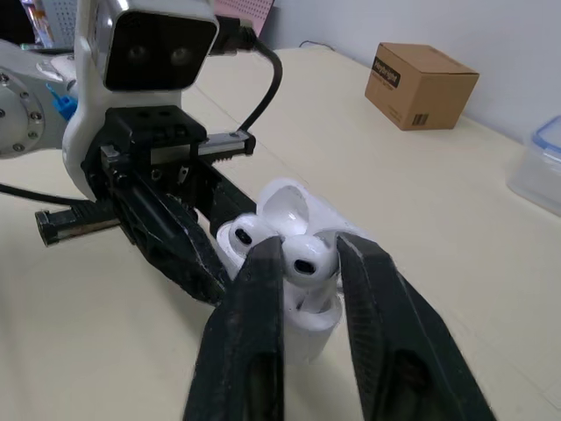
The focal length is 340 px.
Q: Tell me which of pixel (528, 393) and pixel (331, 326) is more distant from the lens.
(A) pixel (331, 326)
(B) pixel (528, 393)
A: B
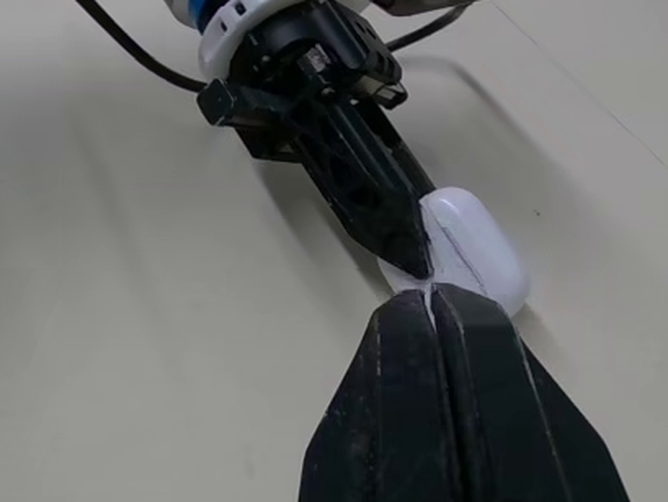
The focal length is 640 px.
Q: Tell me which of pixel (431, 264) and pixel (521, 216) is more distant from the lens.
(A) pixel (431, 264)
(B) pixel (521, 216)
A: B
